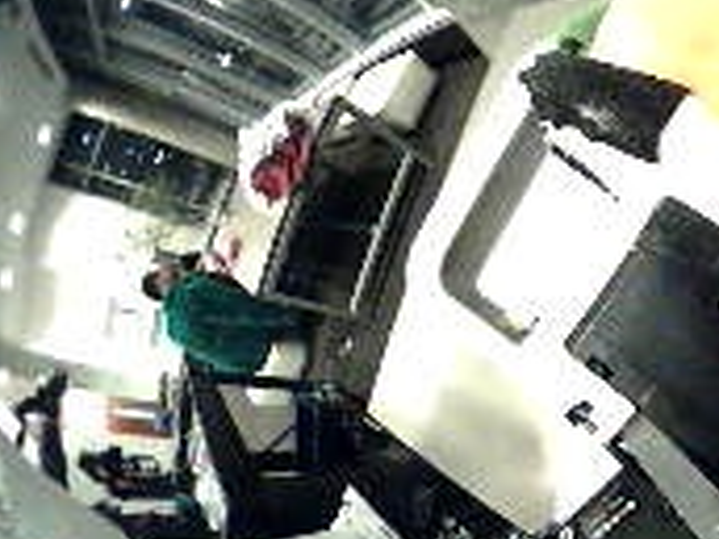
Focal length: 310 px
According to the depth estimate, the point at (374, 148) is 7.5 feet from the camera.
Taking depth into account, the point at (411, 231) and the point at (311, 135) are 2.4 feet apart.
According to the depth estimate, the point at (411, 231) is 5.7 feet from the camera.
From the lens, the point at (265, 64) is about 14.0 feet away.
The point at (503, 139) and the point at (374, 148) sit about 6.9 feet from each other.
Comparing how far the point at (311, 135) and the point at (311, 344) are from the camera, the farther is the point at (311, 344).
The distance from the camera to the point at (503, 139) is 1.1 feet.
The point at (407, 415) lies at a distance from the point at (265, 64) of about 17.1 feet.
